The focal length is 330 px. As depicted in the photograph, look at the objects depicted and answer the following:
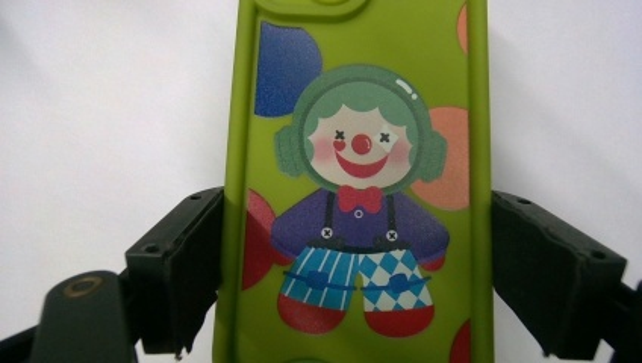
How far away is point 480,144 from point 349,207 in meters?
0.036

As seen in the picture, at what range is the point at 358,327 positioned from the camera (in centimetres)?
7.6

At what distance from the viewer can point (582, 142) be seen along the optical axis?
0.452ft

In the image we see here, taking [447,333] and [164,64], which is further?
[164,64]

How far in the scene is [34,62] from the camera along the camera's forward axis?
0.529ft

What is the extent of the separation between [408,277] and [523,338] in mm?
75

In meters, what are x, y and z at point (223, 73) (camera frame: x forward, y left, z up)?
(0.154, 0.046, 0.051)

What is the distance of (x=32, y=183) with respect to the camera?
14.7cm

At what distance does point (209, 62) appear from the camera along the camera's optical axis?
156mm

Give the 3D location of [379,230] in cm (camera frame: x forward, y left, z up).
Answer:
(7.9, -1.4, -1.2)

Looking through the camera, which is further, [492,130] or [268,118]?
[492,130]

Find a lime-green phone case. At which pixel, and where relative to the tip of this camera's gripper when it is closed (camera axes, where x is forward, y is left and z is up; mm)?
(364,152), offset (-31, -2, 14)

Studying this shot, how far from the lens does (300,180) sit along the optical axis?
0.264ft

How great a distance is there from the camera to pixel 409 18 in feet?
0.282

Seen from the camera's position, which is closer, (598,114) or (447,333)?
(447,333)

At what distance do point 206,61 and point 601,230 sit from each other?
18.4cm

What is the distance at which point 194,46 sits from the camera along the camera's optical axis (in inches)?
6.24
